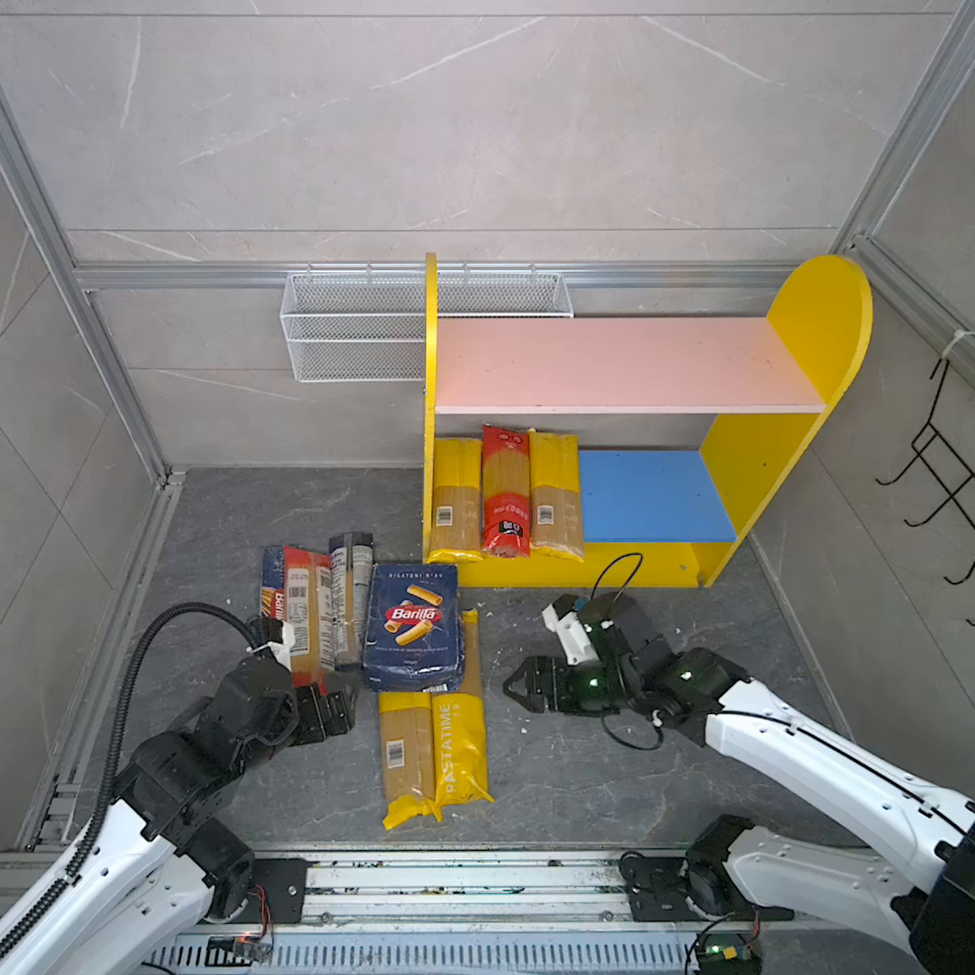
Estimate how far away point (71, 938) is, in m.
0.449
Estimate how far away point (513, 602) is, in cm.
102.5
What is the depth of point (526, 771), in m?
0.847
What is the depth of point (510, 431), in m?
1.054
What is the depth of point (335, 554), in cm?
106.2
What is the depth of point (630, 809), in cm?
82.0
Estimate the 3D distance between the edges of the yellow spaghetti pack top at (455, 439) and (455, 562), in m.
0.248
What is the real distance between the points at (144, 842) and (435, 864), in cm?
43.7
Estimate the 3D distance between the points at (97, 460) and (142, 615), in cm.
28.0
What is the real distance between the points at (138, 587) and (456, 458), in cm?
61.7
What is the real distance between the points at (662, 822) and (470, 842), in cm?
26.5
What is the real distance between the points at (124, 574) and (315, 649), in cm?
46.6
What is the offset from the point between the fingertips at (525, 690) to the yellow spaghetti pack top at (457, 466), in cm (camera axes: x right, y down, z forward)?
-7.8, -31.9, 19.9
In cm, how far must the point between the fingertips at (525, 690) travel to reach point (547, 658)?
10.6
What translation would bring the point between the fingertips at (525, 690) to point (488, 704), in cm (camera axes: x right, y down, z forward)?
-3.6, 5.5, 11.1
